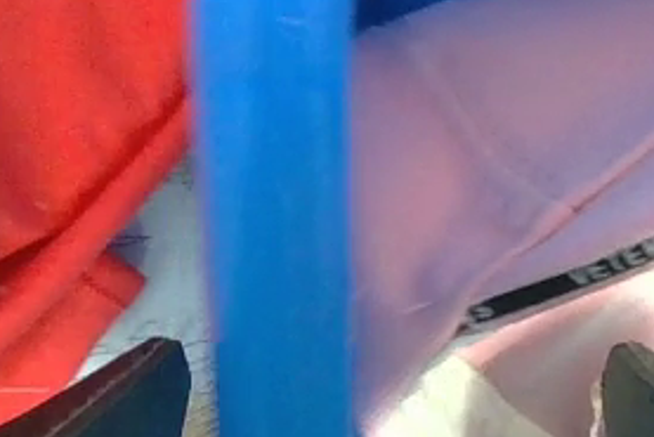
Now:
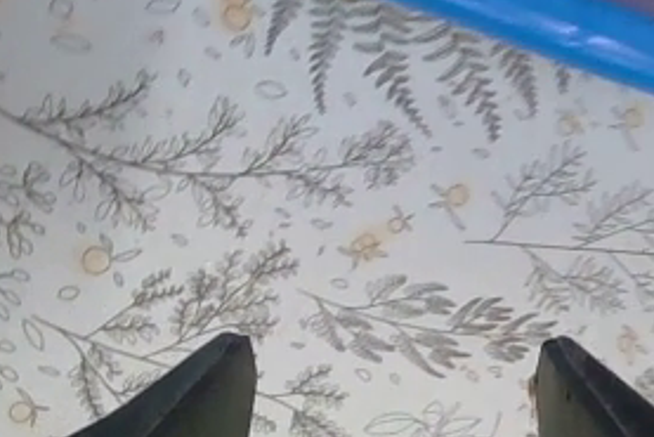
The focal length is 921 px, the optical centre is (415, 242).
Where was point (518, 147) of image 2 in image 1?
out of view
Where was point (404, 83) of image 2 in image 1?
out of view
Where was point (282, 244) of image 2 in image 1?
out of view
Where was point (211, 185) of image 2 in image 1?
out of view
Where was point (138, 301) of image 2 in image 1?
out of view
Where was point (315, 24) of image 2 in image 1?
out of view
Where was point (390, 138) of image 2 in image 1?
out of view
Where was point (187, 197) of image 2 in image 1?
out of view
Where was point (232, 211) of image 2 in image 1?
out of view
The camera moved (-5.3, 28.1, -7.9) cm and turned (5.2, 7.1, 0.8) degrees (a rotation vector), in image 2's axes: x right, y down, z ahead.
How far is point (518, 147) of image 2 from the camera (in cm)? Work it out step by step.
In image 1: out of view, so can't triangulate
Depth ≈ 36.5 cm
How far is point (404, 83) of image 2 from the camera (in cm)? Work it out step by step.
In image 1: out of view, so can't triangulate
Depth ≈ 34.1 cm
